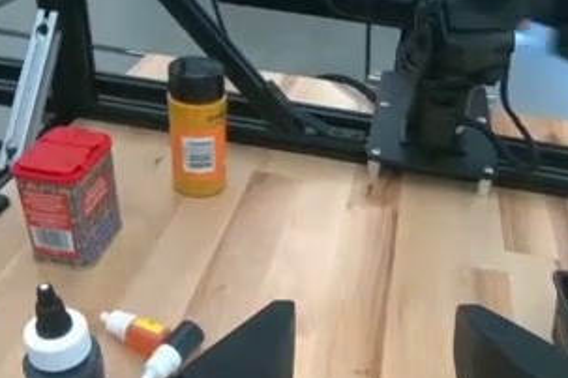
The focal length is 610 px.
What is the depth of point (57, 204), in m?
0.408
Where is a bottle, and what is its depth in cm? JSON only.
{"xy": [62, 360], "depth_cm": 27.1}
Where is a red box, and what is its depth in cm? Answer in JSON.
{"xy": [62, 171], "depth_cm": 40.0}
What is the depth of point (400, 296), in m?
0.455
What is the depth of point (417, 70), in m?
0.560
